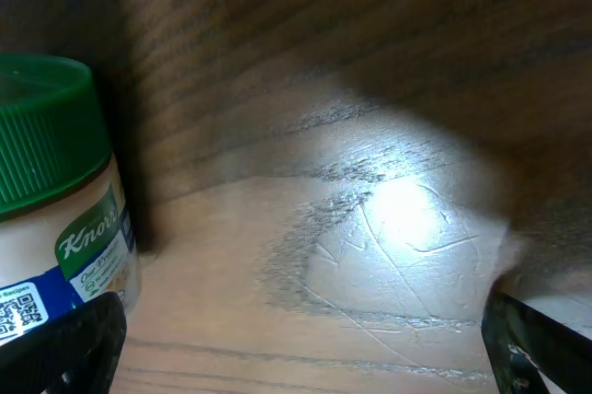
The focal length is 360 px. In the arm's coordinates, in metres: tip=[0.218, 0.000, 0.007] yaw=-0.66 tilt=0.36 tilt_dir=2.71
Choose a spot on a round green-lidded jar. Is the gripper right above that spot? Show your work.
Round green-lidded jar: pixel (45, 253)
Spot straight below the gripper: (324, 272)
Error right in the picture ≈ -0.063 m
Error up in the picture ≈ 0.019 m
Picture right, in the arm's axes = (cos(yaw), sin(yaw)) = (cos(-0.66), sin(-0.66)) = (0.790, -0.613)
Picture up, in the arm's axes = (-sin(yaw), cos(yaw)) = (0.613, 0.790)
Move = error right * picture right + error up * picture up = -0.063 * (0.790, -0.613) + 0.019 * (0.613, 0.790) = (-0.038, 0.054) m
New position = tip + move = (0.218, 0.000) + (-0.038, 0.054) = (0.180, 0.054) m
Length of the move = sqrt((-0.038)^2 + 0.054^2) = 0.066 m
Lined up (within 0.02 m)? 0.066 >= 0.02, so no
